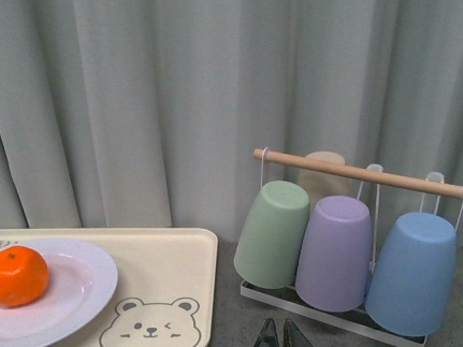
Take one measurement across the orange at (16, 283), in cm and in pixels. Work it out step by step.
Physical size: about 7.4 cm
Endpoints: (16, 246), (16, 306)
Size in the image = 306 - 246 = 60 px
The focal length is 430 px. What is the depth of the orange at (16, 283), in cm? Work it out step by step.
Depth = focal length * physical size / size in the image = 430 * 7.4 / 60 = 53.0 cm
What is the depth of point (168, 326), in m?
0.510
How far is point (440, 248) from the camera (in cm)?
38.1
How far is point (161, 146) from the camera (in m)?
0.619
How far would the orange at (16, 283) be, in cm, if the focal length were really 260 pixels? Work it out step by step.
Depth = focal length * physical size / size in the image = 260 * 7.4 / 60 = 32.1 cm
